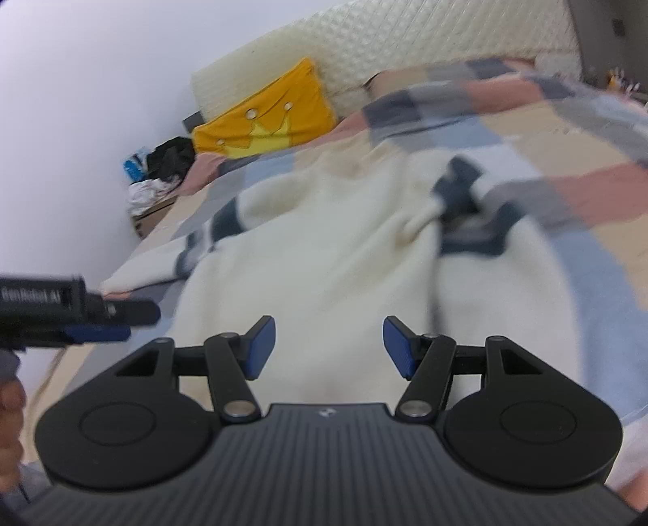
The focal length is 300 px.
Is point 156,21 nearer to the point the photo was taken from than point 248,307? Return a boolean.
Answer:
false
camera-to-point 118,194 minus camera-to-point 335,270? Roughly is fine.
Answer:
Depth difference is 969 mm.
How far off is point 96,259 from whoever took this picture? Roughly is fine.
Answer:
1178 mm from the camera.
